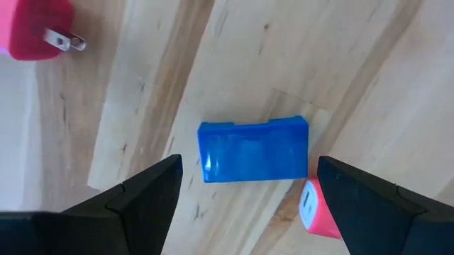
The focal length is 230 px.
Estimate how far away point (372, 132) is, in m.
0.142
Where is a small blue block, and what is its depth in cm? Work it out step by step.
Location: (256, 151)
Opposite edges: (200, 152), (307, 147)
Apparent size = √((307 − 200)² + (152 − 147)²) = 107 px
Physical size ≈ 6.1 cm
Depth = focal length × physical size / apparent size = 230 × 6.1 / 107 = 13.1 cm
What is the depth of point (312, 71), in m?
0.130
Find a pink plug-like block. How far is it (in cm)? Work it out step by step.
Location: (319, 222)
Opposite edges: (304, 187), (324, 236)
Apparent size = √((324 − 304)² + (236 − 187)²) = 53 px
Physical size ≈ 3.1 cm
Depth = focal length × physical size / apparent size = 230 × 3.1 / 53 = 13.5 cm
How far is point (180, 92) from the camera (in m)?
0.138
